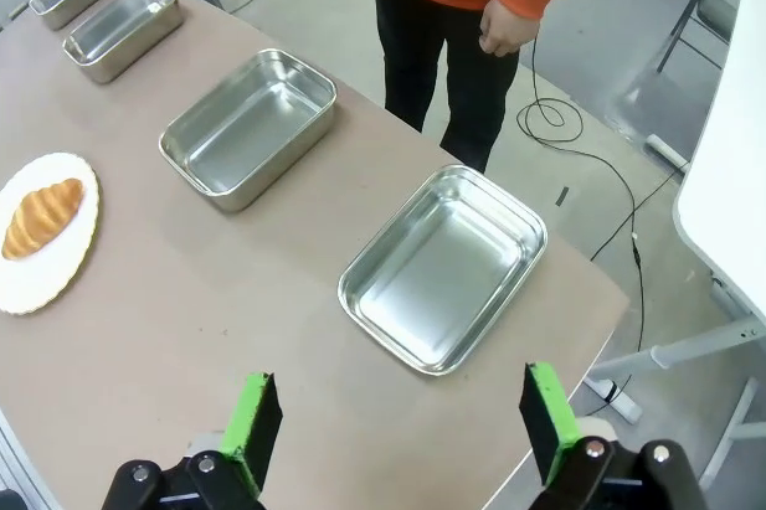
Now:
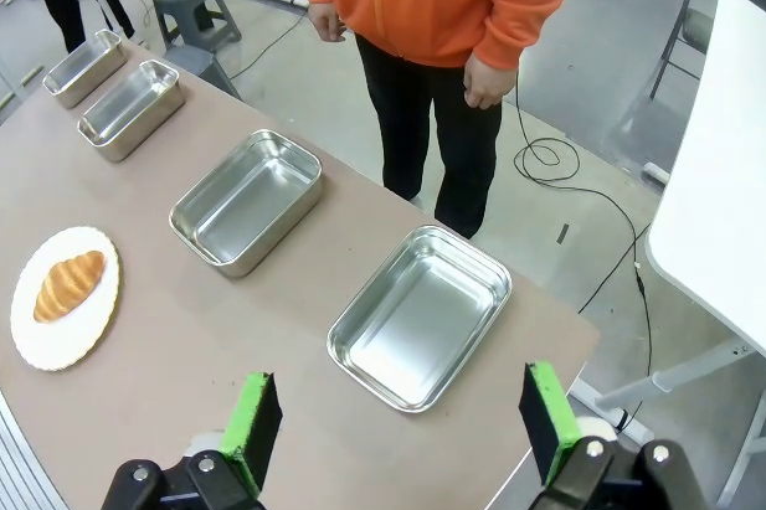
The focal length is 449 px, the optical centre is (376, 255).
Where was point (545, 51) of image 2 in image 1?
[556, 13]
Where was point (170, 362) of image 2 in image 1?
[152, 307]
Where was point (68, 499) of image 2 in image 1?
[35, 461]
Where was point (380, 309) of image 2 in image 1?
[395, 256]
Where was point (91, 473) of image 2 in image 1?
[59, 432]
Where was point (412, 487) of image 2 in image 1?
[425, 459]
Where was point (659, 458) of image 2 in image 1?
on the gripper
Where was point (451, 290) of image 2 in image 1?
[475, 240]
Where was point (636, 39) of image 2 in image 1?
[647, 11]
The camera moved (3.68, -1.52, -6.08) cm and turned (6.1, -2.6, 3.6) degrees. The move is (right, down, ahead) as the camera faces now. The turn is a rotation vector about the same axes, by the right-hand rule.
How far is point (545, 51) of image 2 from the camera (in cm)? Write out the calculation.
In image 1: (556, 13)
Lens distortion: too large to triangulate
Depth by eye ≈ 197.2 cm
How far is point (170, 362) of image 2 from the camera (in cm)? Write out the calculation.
In image 1: (152, 307)
Lens distortion: too large to triangulate
Depth by eye ≈ 49.4 cm
